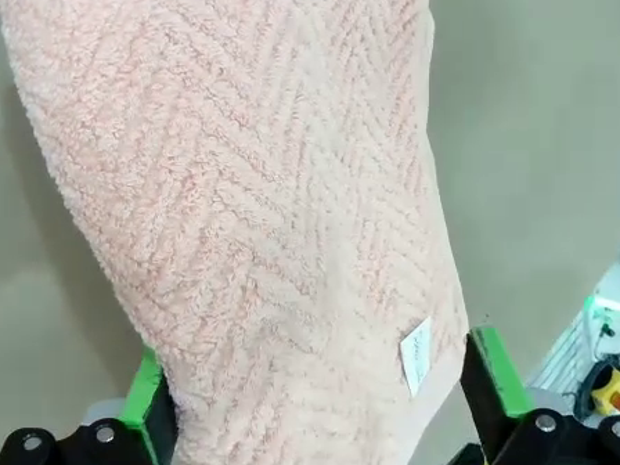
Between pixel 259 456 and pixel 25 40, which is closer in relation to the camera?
pixel 25 40

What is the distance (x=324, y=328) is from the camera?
0.194 m

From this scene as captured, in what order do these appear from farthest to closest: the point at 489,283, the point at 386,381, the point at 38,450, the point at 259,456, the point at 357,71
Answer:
the point at 489,283, the point at 386,381, the point at 357,71, the point at 259,456, the point at 38,450

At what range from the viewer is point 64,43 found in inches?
4.72

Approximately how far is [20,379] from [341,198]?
16.0 centimetres

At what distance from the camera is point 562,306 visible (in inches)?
19.70

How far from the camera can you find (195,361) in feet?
0.496

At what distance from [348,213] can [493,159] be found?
0.754ft

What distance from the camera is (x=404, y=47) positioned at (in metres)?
0.208

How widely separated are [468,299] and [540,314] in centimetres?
14.1

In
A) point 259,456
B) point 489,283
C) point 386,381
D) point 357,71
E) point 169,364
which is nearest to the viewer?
point 169,364

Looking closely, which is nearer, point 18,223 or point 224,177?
point 224,177

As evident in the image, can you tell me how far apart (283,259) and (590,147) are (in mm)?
489

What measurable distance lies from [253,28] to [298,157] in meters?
0.048

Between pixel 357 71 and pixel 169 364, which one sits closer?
pixel 169 364

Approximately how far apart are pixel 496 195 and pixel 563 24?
0.238m

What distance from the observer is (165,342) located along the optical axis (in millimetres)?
147

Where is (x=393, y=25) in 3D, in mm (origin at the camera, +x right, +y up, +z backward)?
(36, 89, -201)

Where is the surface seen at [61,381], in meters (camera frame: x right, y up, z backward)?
(-0.112, -0.068, -0.201)

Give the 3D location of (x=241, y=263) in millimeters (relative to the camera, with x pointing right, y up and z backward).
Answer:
(-22, -10, -160)

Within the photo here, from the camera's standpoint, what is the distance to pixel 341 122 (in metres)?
0.192

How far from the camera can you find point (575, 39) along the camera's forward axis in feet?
1.570

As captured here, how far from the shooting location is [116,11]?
0.126 meters
